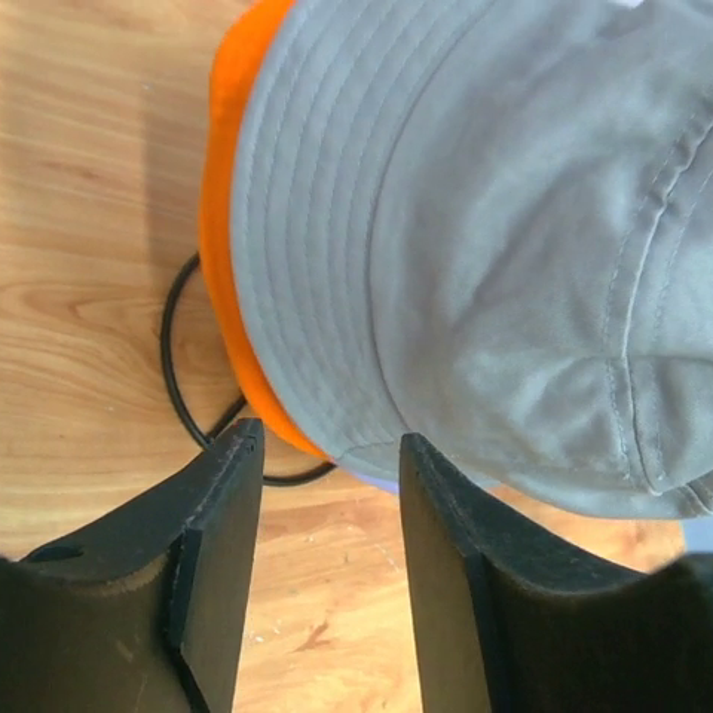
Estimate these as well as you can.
Someone sees this photo directly on a screen. Which half, right or left, should they look at to find the orange hat at (245, 45)?
left

In the camera view, does sliding the orange hat at (245, 45) away from the grey hat at (560, 211) mean moving it left or right?
left

If the photo were mistakenly rotated 180 degrees and then flipped top-to-bottom, which side of centre would the grey hat at (560, 211) be on, left or right?
left

